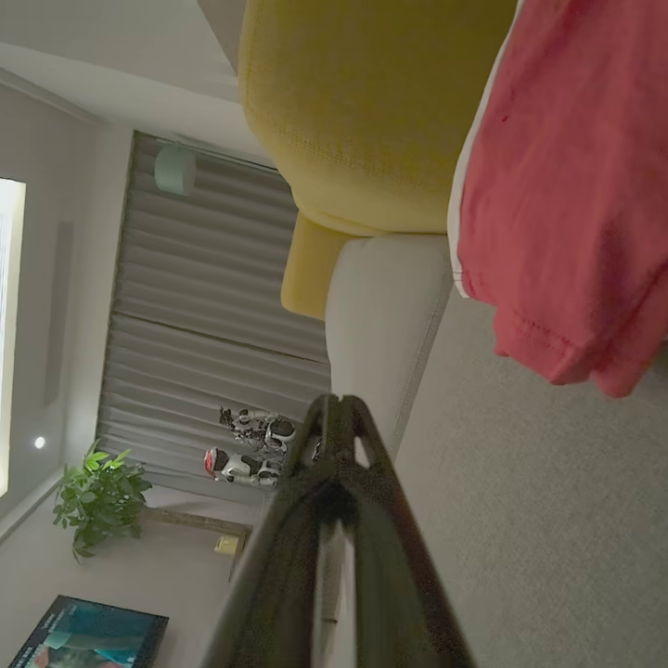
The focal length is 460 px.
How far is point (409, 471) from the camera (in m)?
0.426
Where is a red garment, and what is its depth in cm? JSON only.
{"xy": [661, 100], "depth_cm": 13.6}
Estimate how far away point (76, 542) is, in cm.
330.6
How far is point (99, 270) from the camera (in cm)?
366.2
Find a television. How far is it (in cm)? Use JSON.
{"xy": [88, 634], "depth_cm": 268.5}
